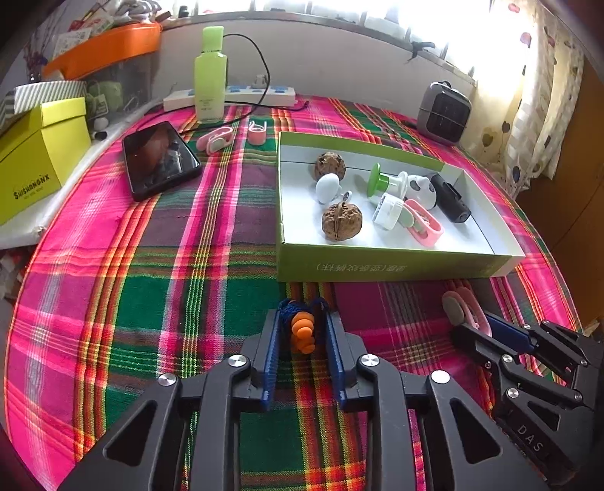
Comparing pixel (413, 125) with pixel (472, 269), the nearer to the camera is pixel (472, 269).
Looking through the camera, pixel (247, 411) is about 6.5 centimetres away.
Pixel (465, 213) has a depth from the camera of 19.9 centimetres.
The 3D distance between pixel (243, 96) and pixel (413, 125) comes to 37.1 centimetres.
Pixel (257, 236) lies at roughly 16.1 centimetres from the camera.
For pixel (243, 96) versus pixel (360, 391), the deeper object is pixel (243, 96).
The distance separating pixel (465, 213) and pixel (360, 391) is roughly 22.3 centimetres.
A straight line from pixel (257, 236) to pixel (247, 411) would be 11.8 centimetres long.
